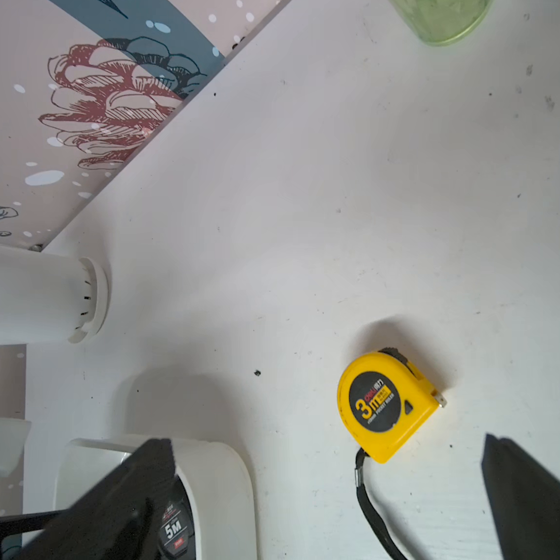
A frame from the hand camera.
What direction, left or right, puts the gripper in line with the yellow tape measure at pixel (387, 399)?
right

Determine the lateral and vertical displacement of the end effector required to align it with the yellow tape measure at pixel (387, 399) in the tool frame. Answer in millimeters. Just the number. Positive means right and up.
[38, -72]

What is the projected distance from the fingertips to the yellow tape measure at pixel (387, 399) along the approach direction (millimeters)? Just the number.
86

